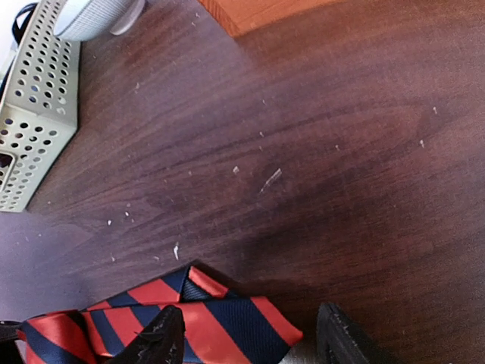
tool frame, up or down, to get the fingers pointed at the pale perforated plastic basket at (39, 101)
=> Up.
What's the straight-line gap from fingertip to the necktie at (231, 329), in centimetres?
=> 1.3cm.
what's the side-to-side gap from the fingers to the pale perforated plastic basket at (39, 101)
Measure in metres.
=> Left 0.183m.
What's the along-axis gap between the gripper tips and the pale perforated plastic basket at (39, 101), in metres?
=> 0.119m.
